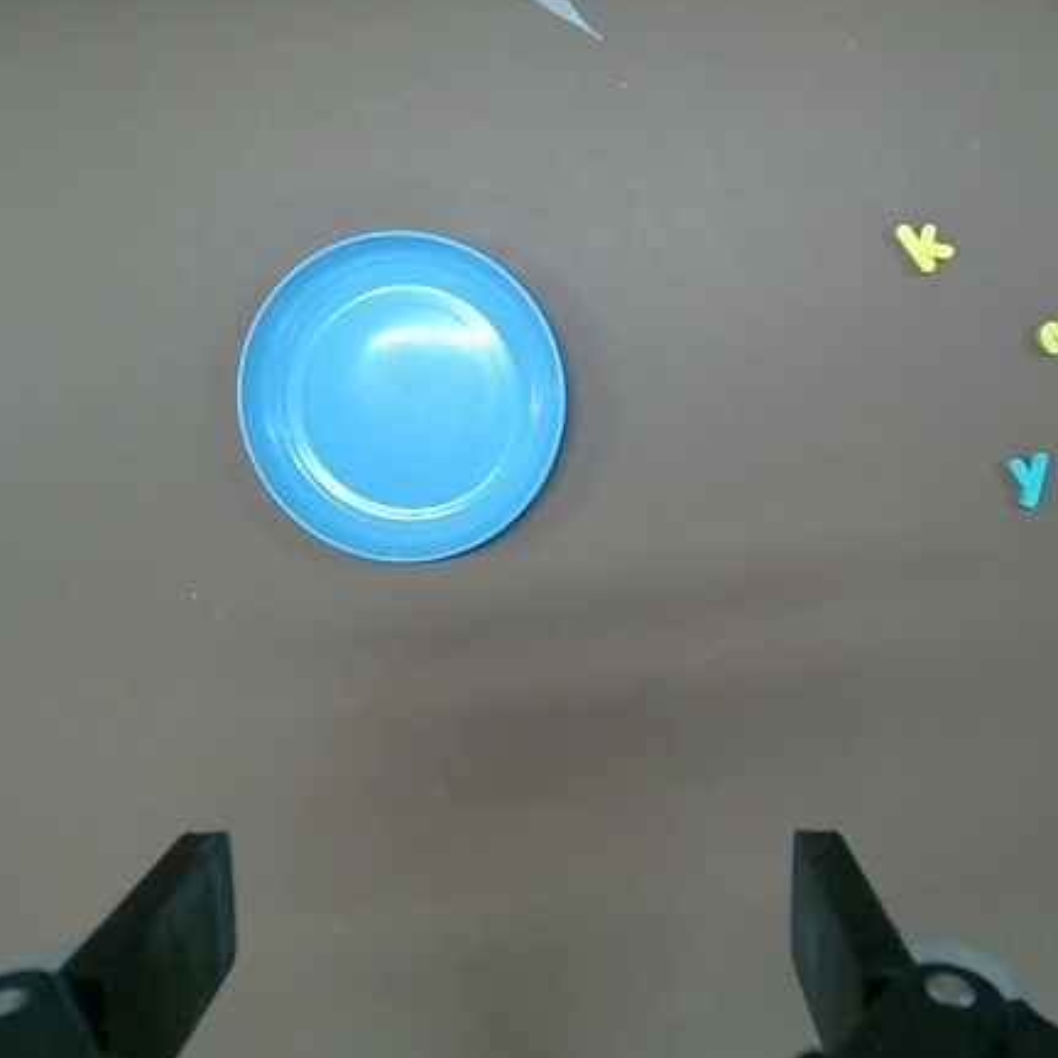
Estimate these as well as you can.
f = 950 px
the blue plate at 402,397 est. width: 20 centimeters
the blue plate at 402,397 camera depth: 59 centimeters
